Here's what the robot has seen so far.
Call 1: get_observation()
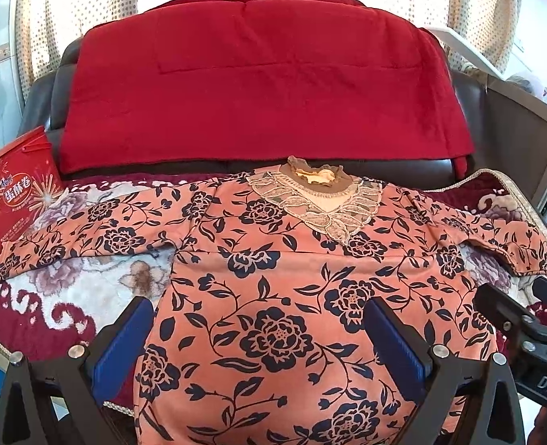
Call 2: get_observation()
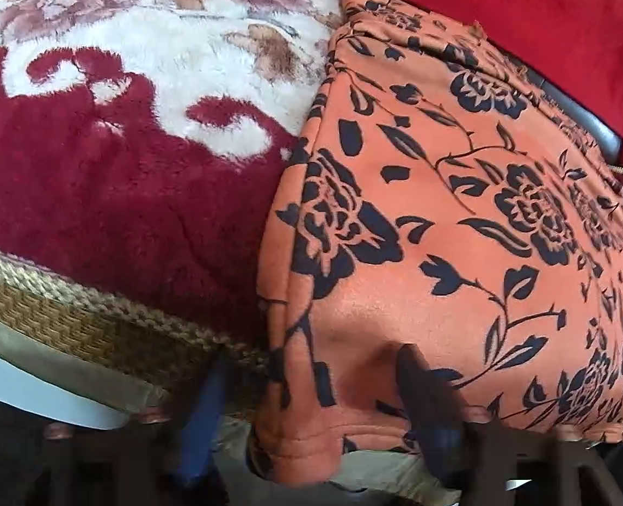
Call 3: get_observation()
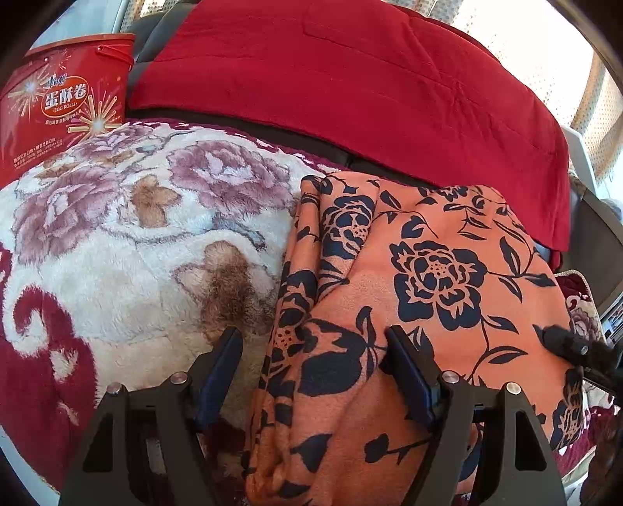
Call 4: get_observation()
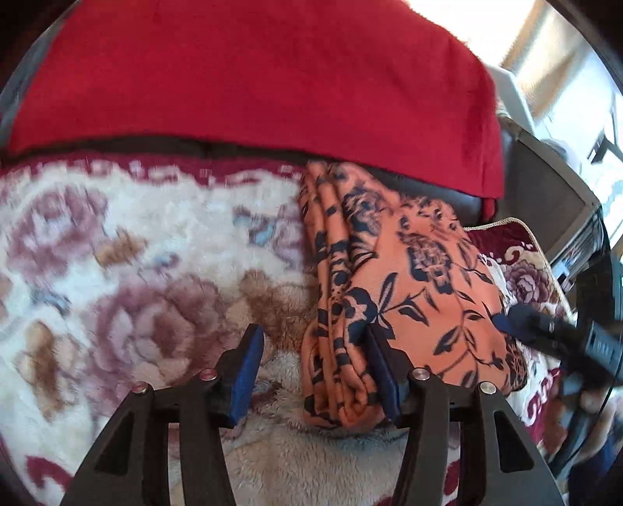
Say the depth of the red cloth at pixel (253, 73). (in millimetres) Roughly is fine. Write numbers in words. Two hundred sixty-three millimetres
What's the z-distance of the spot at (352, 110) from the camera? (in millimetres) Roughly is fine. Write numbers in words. Three hundred twenty-two millimetres
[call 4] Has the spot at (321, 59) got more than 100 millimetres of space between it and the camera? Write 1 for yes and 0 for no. 1
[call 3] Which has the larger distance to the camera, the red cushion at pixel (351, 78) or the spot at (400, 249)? The red cushion at pixel (351, 78)
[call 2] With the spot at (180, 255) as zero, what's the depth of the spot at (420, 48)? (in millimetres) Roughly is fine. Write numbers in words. Ninety-nine millimetres
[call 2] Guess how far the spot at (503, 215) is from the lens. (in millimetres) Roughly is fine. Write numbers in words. One hundred fifty-seven millimetres
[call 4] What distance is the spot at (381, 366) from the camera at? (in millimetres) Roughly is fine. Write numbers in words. Eighty-four millimetres
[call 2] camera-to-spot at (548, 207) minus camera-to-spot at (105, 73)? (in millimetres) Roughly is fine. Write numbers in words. Fifty-six millimetres
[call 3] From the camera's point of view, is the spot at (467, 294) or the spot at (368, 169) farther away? The spot at (368, 169)
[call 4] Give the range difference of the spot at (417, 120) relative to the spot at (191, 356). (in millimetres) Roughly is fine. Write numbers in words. Two hundred thirty-eight millimetres
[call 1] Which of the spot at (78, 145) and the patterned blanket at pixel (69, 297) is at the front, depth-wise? The patterned blanket at pixel (69, 297)
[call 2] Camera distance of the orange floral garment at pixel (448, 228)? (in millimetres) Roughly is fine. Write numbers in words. One hundred forty millimetres
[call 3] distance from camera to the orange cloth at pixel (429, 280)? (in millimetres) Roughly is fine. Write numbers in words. One hundred twenty-four millimetres
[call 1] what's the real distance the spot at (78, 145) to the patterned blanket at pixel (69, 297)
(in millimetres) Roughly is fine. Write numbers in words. Five hundred twenty-three millimetres
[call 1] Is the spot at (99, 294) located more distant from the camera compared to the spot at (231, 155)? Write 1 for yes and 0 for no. 0
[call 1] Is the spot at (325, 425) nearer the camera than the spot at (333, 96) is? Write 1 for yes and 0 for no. 1
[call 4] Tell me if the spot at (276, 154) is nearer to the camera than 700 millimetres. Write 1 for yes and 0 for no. 1
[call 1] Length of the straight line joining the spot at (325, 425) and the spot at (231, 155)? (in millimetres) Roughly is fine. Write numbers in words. Five hundred thirty-two millimetres
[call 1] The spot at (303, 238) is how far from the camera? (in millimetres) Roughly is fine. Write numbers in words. Three hundred seventeen millimetres
